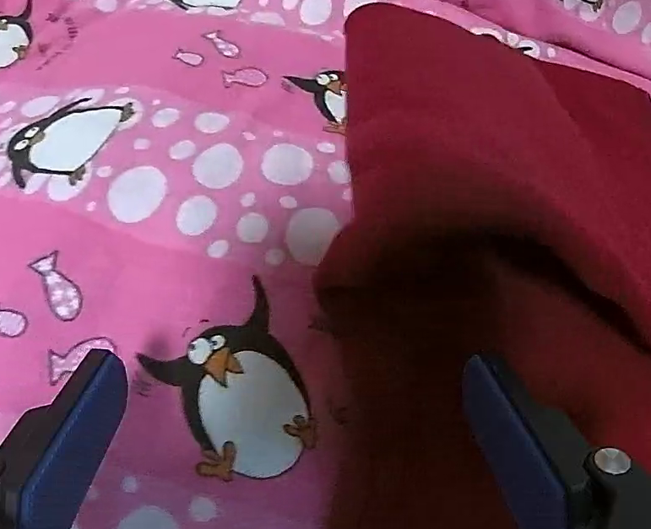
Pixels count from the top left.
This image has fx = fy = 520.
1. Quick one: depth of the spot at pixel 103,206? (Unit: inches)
6.4 inches
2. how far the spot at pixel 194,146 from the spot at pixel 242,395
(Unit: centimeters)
9.6 centimeters
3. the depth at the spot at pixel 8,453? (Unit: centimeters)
7.2 centimeters
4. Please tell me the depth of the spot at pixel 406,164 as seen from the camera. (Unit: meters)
0.146 meters
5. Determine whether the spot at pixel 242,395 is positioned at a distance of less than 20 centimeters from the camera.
Yes
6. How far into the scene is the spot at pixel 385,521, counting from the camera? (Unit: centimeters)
12.0 centimeters
